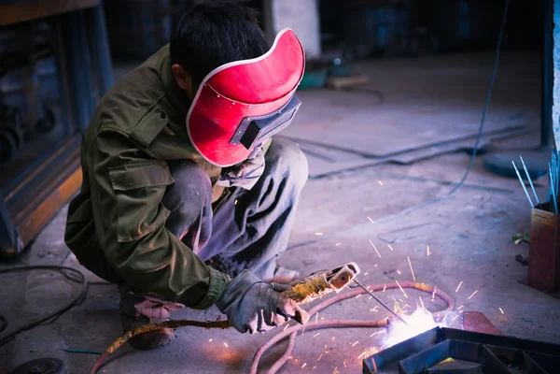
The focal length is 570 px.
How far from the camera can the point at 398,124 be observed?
213 inches

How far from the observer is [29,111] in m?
5.66

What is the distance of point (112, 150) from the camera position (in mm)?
1797

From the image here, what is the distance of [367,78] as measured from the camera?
7.92 metres

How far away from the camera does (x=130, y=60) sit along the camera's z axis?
11.8 meters

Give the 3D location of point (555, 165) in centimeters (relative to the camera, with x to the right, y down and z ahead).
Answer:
(113, -9, 232)

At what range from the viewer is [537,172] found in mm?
3701

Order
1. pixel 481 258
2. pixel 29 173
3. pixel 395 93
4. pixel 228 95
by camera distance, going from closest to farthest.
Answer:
pixel 228 95, pixel 481 258, pixel 29 173, pixel 395 93

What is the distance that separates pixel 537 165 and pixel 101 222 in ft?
9.93

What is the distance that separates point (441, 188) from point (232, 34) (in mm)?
2323

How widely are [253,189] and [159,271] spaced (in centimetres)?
70

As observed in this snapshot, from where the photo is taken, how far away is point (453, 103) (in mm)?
6145

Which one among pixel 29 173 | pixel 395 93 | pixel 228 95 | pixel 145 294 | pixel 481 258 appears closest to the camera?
pixel 228 95

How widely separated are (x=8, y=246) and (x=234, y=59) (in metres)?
1.88

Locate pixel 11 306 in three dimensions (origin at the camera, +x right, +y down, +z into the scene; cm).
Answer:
(-119, 53, 252)

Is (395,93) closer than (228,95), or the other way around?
(228,95)

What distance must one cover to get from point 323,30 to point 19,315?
1104 cm

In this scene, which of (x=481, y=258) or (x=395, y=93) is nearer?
(x=481, y=258)

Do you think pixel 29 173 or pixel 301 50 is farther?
pixel 29 173

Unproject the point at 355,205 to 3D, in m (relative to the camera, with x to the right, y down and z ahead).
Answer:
(0.47, 0.11, 3.53)

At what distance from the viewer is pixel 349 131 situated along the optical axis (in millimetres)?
5297

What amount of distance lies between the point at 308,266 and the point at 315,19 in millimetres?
6334

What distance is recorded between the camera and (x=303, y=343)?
2.15 m
